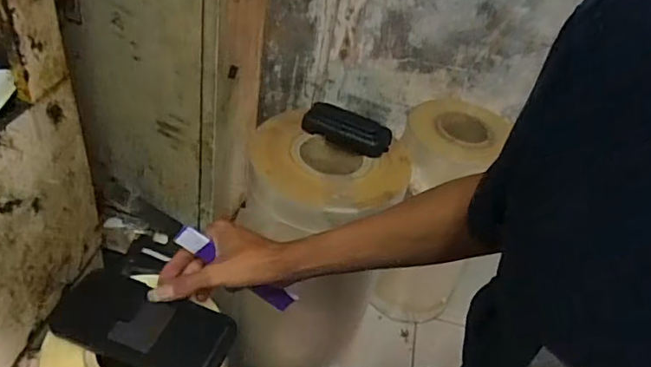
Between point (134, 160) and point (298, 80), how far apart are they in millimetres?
368

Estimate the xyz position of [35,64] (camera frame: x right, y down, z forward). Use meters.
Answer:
(-0.357, -0.146, 0.637)

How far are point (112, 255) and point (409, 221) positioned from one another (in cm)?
77.0

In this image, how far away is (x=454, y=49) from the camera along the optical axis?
101.3 centimetres

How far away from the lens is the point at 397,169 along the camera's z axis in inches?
23.67

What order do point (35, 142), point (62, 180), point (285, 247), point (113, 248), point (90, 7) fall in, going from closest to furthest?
point (285, 247), point (35, 142), point (62, 180), point (90, 7), point (113, 248)

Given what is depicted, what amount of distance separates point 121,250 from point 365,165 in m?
0.665

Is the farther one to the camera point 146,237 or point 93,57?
point 146,237

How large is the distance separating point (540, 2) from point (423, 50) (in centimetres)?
22.3

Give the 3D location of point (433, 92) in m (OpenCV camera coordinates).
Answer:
(0.225, -0.189, 1.077)

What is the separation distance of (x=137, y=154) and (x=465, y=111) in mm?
617

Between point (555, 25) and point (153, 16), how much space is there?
69.7cm

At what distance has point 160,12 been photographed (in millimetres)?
812

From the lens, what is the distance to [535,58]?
98.5 cm

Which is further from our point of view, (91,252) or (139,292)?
(139,292)

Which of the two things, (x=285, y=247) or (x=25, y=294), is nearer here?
(x=285, y=247)

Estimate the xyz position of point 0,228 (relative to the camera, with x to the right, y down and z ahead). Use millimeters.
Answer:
(-403, 56, 643)

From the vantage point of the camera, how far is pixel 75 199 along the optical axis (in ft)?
2.626

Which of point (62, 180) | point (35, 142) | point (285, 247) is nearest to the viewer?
point (285, 247)

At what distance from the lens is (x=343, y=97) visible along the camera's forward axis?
1127mm

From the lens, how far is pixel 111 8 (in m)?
0.827

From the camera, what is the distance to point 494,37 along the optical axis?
0.983m

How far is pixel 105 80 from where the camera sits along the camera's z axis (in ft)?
2.991
